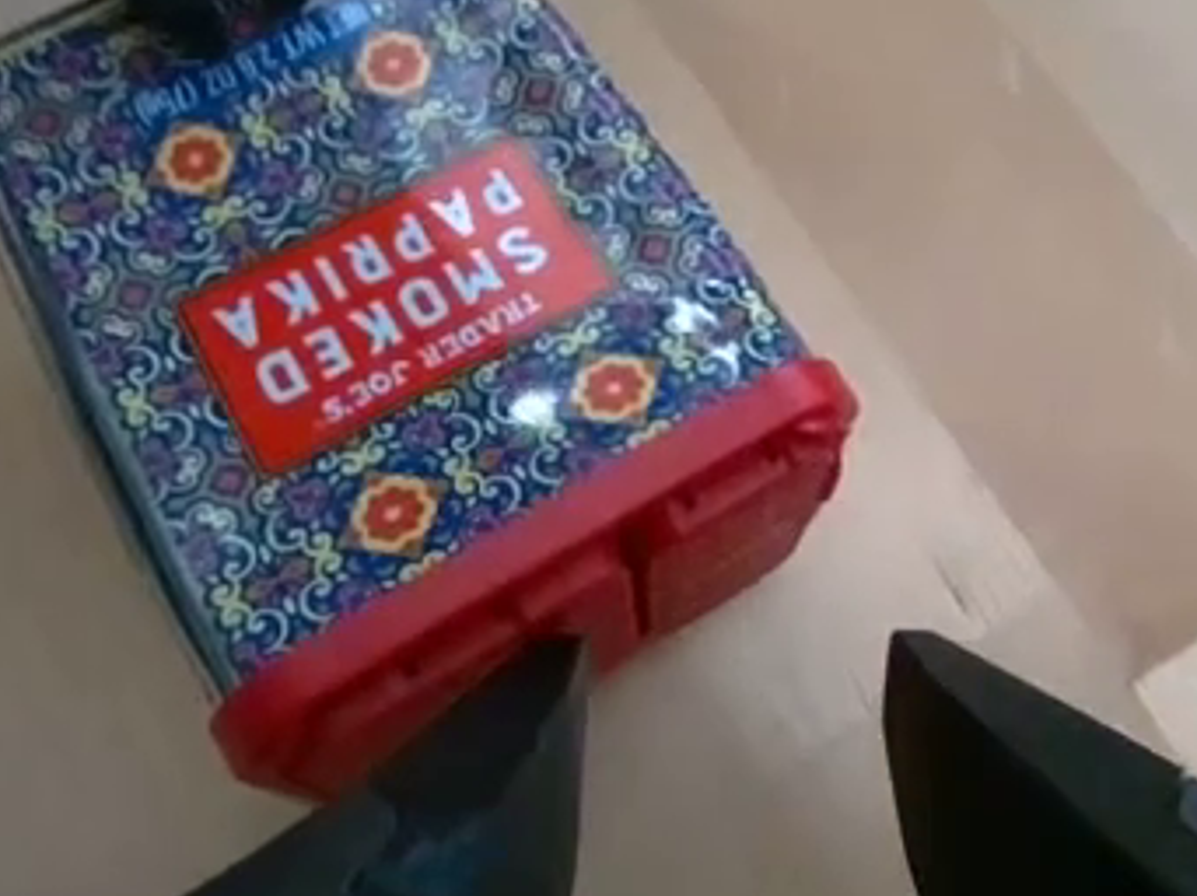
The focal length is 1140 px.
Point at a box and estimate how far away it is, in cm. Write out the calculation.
Location: (463, 411)
Endpoints: (95, 452), (685, 177)
Size in pixels = √((685 − 95)² + (452 − 177)²) = 651 px
Actual size ≈ 6.6 cm
Distance from the camera = focal length × actual size / size in pixels = 1140 × 6.6 / 651 = 11.6 cm
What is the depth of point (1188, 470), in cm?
15.8
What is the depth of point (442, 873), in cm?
6.1
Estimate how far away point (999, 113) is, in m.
0.176
